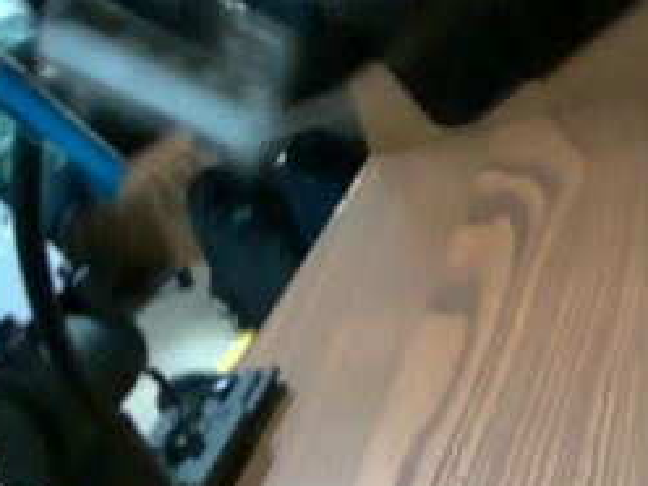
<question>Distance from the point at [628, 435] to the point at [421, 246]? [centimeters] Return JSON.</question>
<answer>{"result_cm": 29.2}</answer>
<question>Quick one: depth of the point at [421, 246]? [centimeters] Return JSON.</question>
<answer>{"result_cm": 69.0}</answer>
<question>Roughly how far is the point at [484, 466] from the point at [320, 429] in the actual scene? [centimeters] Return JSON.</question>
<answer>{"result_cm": 12.2}</answer>
